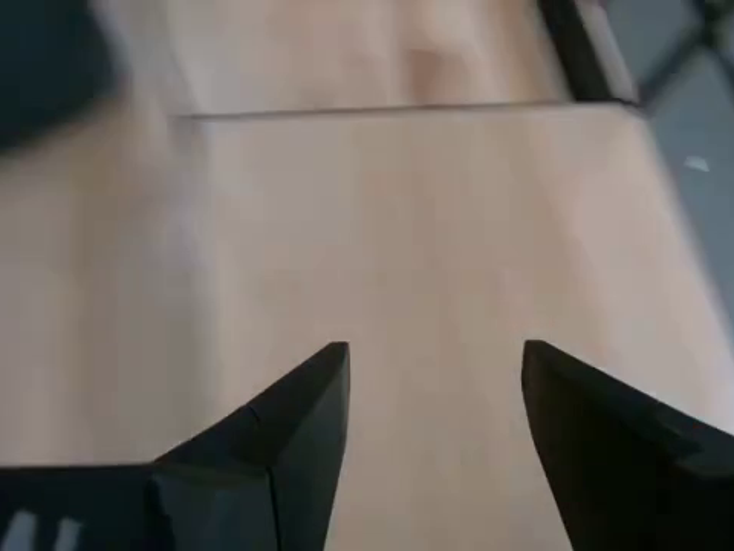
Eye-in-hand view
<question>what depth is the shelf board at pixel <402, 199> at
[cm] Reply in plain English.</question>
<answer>The shelf board at pixel <402, 199> sits about 19.4cm away.</answer>
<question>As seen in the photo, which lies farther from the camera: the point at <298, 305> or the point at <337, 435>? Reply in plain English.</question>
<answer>The point at <298, 305> is deeper.</answer>
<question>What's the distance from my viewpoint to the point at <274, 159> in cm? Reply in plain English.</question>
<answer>Around 19.3cm.</answer>
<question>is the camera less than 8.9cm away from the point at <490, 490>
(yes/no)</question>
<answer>no</answer>
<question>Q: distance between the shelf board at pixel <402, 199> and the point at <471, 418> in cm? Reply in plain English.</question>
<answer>8.6cm or so.</answer>
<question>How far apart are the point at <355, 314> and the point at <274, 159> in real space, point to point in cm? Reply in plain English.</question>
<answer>6.9cm</answer>
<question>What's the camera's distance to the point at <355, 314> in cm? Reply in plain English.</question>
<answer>I'd estimate 17.6cm.</answer>
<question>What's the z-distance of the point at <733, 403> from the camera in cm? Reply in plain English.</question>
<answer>The depth is 18.1cm.</answer>
